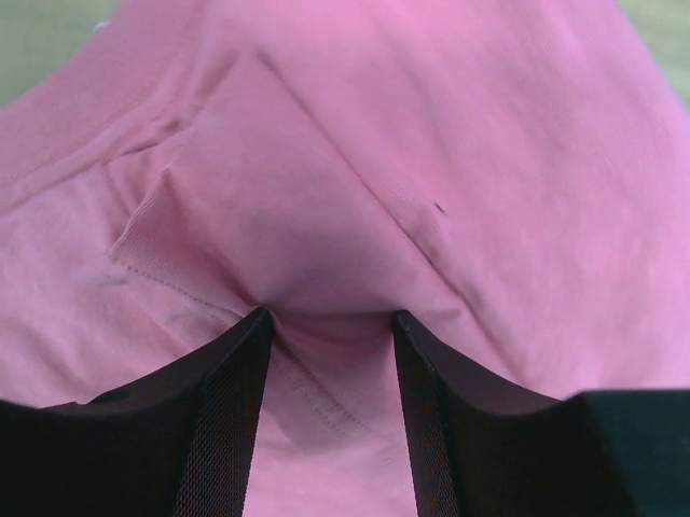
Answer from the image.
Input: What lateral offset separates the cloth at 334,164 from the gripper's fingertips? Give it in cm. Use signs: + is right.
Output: 0.2
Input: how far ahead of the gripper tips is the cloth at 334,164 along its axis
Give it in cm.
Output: 2.6
